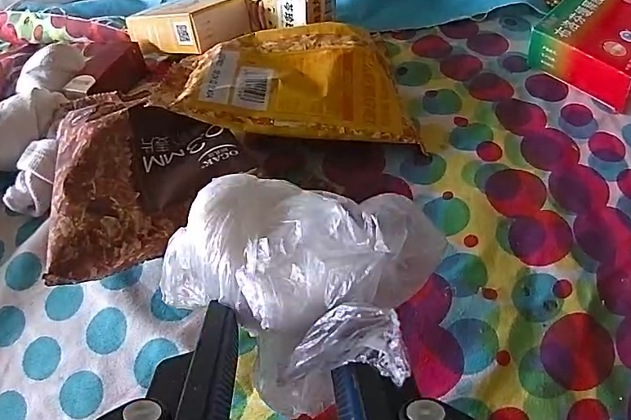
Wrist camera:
Q1. How much does the yellow snack pack located at (310,82) measure along its longest side in cm?
A1. 12.4 cm.

Q2. Where along the depth axis is the red-green box located at (605,33), counting from the camera in cm?
A2. 25.5 cm.

Q3. what is distance of the yellow snack pack located at (310,82) to the camera
I need it in cm.
A3. 25.9 cm.

Q4. depth of the polka-dot cloth located at (619,292)
I need it in cm.
A4. 18.4 cm.

